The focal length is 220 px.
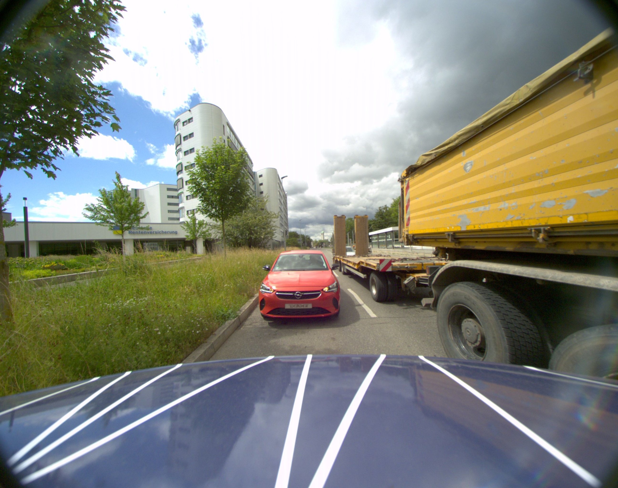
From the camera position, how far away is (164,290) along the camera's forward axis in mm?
5495

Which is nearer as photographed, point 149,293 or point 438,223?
point 438,223

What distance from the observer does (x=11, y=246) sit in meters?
35.1

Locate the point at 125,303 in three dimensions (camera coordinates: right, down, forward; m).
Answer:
(-4.17, 1.28, 4.89)

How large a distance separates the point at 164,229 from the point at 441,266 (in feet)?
135

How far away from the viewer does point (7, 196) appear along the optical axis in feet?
43.2

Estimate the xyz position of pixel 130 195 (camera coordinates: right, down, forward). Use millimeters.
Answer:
(-13527, -3849, 16326)

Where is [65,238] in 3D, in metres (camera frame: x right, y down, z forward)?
(-33.10, -1.11, 29.38)

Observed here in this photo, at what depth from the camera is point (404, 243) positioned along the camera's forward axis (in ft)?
11.8

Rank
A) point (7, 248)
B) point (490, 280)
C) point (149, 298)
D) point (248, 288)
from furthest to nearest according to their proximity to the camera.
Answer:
point (7, 248), point (248, 288), point (149, 298), point (490, 280)

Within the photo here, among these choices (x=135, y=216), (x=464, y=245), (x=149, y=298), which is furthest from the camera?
(x=135, y=216)

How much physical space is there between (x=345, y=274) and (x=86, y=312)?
346 inches

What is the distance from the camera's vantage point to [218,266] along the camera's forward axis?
752 cm

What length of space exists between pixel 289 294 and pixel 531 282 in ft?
10.7

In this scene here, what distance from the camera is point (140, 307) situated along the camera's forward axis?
15.8 ft

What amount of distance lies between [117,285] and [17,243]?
45220 mm

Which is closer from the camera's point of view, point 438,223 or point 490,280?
point 490,280

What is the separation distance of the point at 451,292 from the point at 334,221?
12016mm

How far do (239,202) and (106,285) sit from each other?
694 centimetres

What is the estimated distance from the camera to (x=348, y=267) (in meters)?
8.82

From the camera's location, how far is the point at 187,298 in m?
5.65

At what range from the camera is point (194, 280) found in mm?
6305
